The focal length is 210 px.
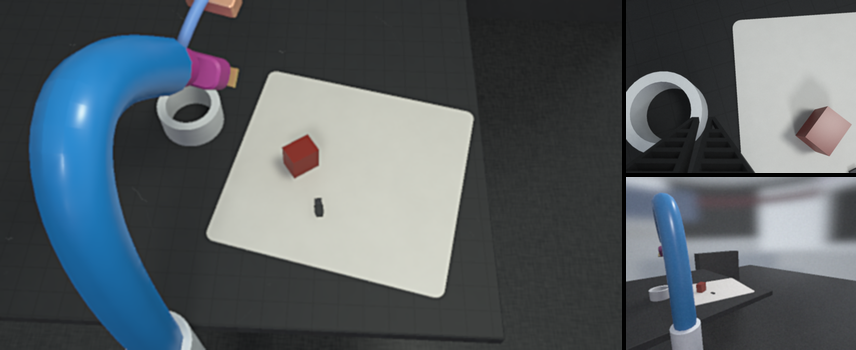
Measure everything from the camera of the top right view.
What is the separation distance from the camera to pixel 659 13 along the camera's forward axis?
0.343 m

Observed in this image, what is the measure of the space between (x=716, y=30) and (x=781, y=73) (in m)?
0.120

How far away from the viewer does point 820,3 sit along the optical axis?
34.5 centimetres

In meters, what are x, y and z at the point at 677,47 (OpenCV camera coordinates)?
(-0.098, -0.060, 0.332)

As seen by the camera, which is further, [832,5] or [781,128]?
[832,5]

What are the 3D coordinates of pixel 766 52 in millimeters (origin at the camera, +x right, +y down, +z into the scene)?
(39, -51, 327)

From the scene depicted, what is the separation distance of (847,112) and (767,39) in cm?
16.0

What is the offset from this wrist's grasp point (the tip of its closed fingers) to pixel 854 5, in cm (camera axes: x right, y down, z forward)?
(20.4, -15.0, 21.4)

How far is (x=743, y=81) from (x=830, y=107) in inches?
5.22

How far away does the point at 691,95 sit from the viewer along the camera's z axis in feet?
0.884

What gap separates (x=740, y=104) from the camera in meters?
0.312

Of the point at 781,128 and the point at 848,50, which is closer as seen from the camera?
the point at 781,128

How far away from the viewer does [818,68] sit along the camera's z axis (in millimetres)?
322

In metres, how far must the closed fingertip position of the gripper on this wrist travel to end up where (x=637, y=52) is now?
0.253

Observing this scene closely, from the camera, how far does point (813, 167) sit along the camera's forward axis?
0.295 metres

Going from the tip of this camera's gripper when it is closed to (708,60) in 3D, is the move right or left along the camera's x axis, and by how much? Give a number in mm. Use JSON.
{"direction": "left", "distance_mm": 27}

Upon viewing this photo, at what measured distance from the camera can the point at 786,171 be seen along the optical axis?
295 mm

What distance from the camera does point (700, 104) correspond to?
267 mm

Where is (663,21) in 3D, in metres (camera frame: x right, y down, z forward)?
(-0.122, -0.104, 0.340)

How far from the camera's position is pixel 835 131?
0.257m

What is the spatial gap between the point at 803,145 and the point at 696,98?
161mm

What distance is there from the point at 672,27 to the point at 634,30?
6.0 cm

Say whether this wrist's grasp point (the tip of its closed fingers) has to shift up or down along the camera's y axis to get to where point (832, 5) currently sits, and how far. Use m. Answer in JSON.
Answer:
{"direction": "up", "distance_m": 0.150}

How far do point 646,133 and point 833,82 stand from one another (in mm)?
274
